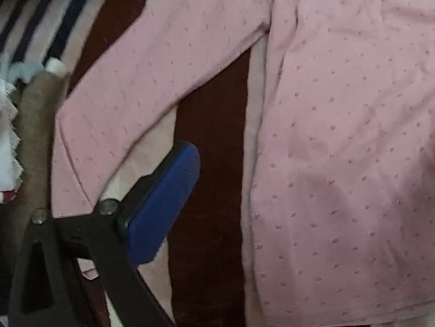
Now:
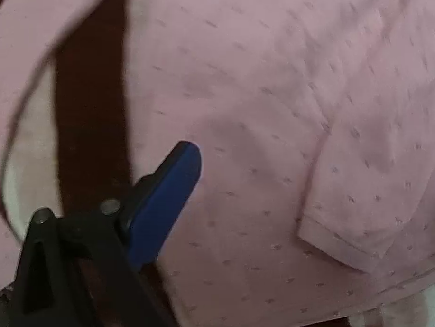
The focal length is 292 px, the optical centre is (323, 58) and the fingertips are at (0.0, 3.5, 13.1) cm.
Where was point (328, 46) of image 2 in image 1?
[391, 134]
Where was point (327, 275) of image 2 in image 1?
[365, 290]
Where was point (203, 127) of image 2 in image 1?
[301, 179]
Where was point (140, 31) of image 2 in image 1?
[261, 104]
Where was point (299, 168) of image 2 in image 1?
[363, 214]
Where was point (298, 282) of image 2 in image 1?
[345, 292]
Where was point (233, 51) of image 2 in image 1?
[326, 129]
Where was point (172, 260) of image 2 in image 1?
[261, 266]
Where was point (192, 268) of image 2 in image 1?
[275, 273]
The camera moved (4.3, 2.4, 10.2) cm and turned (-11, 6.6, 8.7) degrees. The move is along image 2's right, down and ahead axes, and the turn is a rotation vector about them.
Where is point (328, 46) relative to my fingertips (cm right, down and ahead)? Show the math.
Same point in image 1: (391, 134)
Lens distortion: too large to triangulate
Depth by eye ≈ 23.7 cm
Right of the camera = (x - centre x) · depth / focal length = (328 - 323) · 23.7 / 292 = 0.4 cm
Down from the camera = (y - centre y) · depth / focal length = (46 - 58) · 23.7 / 292 = -1.0 cm
From the fingertips = (right, down, depth) - fingertips = (0.4, -1.0, 23.7) - (0.0, 3.5, 13.1) = (0.4, -4.5, 10.6) cm
Between the fingers? no
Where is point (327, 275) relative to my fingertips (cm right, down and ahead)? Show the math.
Same point in image 1: (365, 290)
Lens distortion: too large to triangulate
Depth by eye ≈ 17.1 cm
Right of the camera ≈ 0.3 cm
Down from the camera ≈ 15.9 cm
From the fingertips = (right, down, depth) - fingertips = (0.3, 15.9, 17.1) - (0.0, 3.5, 13.1) = (0.3, 12.4, 4.0) cm
Between the fingers? no
